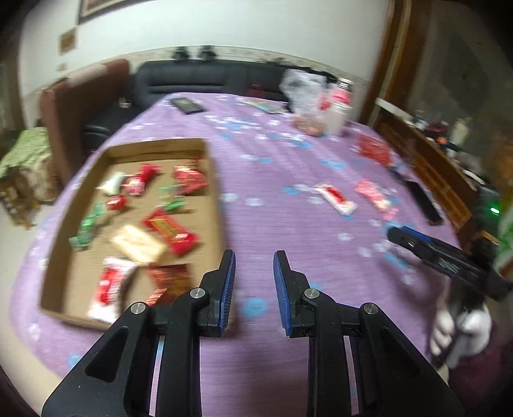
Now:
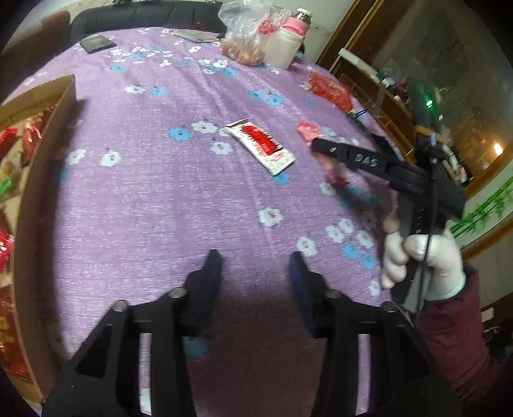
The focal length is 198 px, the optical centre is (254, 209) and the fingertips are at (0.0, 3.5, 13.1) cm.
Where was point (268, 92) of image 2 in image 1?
[334, 160]
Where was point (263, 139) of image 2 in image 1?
[337, 194]
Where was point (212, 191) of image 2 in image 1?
[315, 223]
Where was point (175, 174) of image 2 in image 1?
[295, 213]
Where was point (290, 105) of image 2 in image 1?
[349, 169]
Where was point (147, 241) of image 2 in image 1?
[289, 244]
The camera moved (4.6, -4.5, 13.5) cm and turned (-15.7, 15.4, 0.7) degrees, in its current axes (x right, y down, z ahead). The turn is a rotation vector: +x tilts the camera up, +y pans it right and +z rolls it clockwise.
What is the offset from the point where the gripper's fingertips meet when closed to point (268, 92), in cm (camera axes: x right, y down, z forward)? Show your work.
Same point in image 1: (334, 160)
Lens distortion: too large to triangulate
Depth: about 26.8 cm
Right of the camera: about 2.2 cm
Down from the camera: about -18.2 cm
Offset = (right, down, depth) - fingertips = (2.2, -18.2, 26.8) - (0.0, 3.5, 13.1) = (2.2, -21.7, 13.7) cm
Would closing now pinch that exact spot? no
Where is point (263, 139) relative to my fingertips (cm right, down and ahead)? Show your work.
Same point in image 1: (337, 194)
Lens distortion: too large to triangulate
Depth: about 19.5 cm
Right of the camera: about 0.9 cm
Down from the camera: about -7.3 cm
Offset = (right, down, depth) - fingertips = (0.9, -7.3, 19.5) - (0.0, 3.5, 13.1) = (0.9, -10.8, 6.4) cm
Would closing now pinch that exact spot? no
